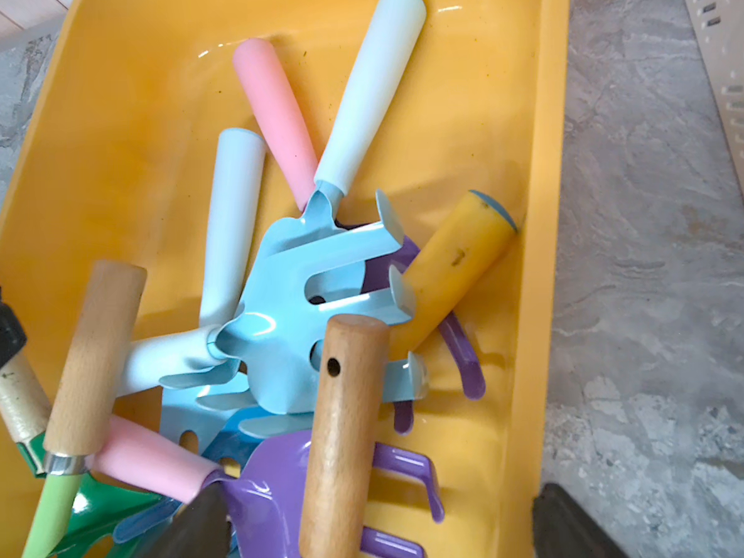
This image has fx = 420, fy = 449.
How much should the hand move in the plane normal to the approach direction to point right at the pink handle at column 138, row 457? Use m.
Left by 0.099 m; down by 0.049 m
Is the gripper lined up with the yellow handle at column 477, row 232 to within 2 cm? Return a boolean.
False
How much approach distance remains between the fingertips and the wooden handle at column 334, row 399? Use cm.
Around 2.9 cm
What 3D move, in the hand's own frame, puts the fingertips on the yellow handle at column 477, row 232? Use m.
Right by 0.034 m; up by 0.029 m; forward by 0.084 m
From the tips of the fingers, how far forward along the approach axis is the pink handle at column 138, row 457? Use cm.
Around 5.6 cm
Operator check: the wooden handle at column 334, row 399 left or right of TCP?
Left
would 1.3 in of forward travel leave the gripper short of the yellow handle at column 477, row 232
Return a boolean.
True
